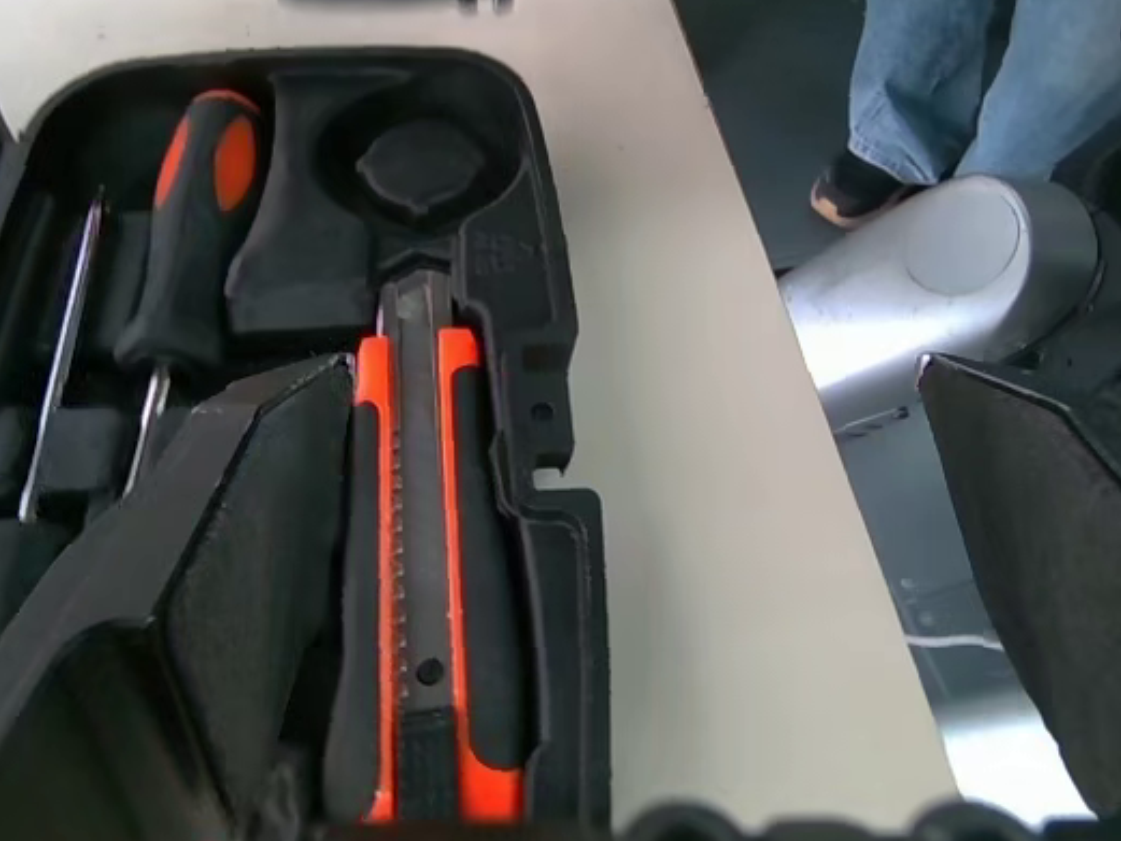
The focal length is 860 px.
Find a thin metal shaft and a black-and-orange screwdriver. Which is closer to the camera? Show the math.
Thin metal shaft: at (65, 347), depth ≈ 19.9 cm
Black-and-orange screwdriver: at (433, 704), depth ≈ 15.7 cm
Depths: 15.7 < 19.9
Answer: black-and-orange screwdriver
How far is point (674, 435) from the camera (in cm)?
21.2
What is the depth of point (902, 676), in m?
0.18
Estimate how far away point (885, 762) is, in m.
0.17
